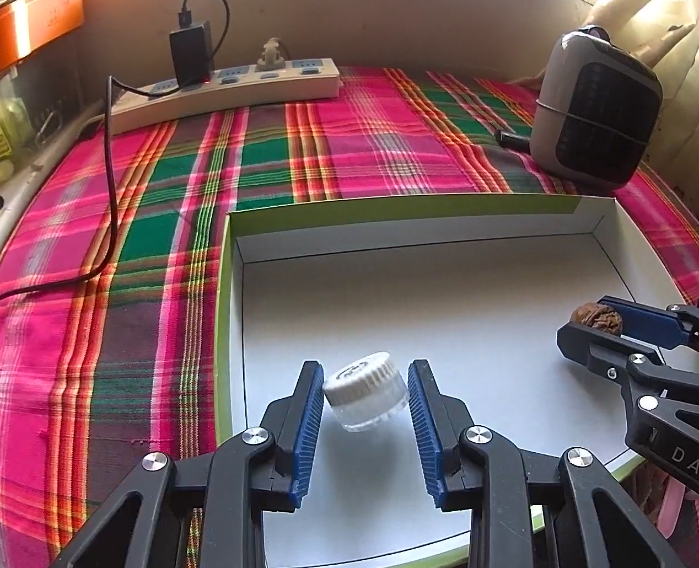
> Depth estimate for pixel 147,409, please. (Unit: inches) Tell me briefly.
Approximately 4.8 in.
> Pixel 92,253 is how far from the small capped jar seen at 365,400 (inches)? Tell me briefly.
About 7.4 in, straight-line.
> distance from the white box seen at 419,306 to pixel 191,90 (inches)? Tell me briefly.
Approximately 11.9 in.
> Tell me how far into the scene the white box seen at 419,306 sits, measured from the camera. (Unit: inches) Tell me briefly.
6.2 in or so.
